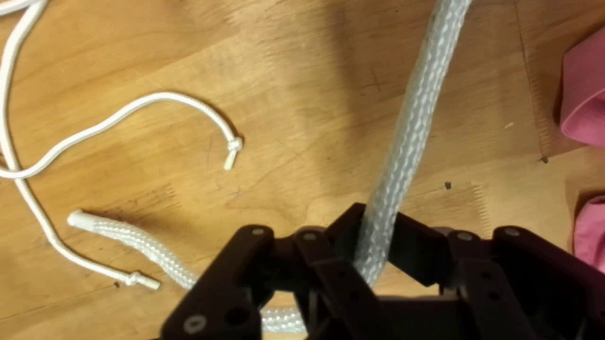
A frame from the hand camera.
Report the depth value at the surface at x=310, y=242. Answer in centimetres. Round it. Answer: 12 cm, roughly.
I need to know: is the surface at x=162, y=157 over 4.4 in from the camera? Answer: yes
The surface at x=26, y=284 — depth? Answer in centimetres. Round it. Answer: Approximately 33 cm.
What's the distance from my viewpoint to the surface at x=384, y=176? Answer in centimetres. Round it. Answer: Its depth is about 14 cm.
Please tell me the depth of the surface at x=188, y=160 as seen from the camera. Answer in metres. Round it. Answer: It's 0.26 m away.
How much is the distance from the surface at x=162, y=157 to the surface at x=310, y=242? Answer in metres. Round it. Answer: roughly 0.19 m
